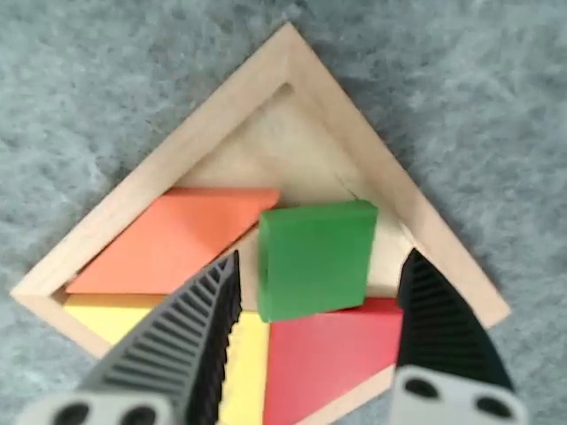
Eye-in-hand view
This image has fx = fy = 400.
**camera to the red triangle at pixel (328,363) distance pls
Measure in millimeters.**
~146 mm.

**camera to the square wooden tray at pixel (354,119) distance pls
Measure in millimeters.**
~110 mm.

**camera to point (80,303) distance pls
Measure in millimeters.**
~133 mm.

